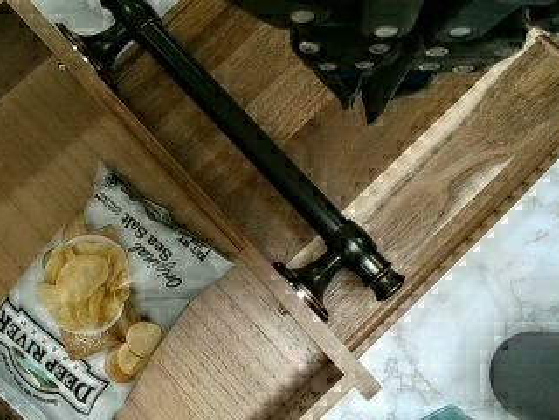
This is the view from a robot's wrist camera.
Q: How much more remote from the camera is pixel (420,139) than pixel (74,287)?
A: approx. 7.5 cm
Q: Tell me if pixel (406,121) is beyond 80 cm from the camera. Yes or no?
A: no
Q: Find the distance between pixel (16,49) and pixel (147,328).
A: approx. 23.7 cm
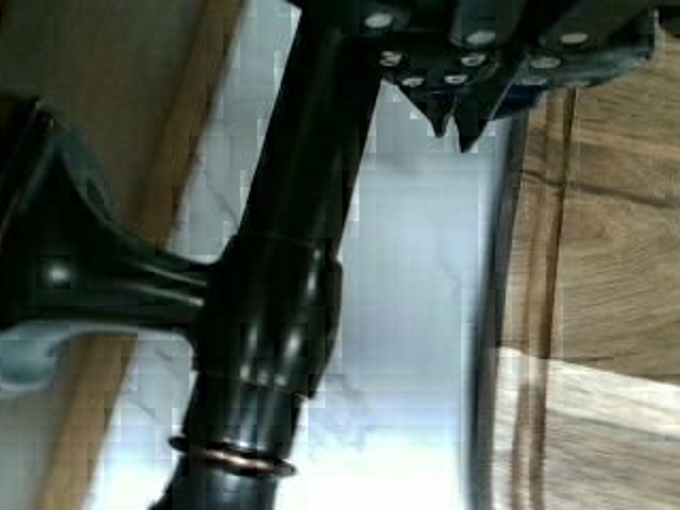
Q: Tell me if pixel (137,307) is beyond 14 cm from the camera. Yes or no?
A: no
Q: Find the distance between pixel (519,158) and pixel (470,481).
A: approx. 10.1 cm
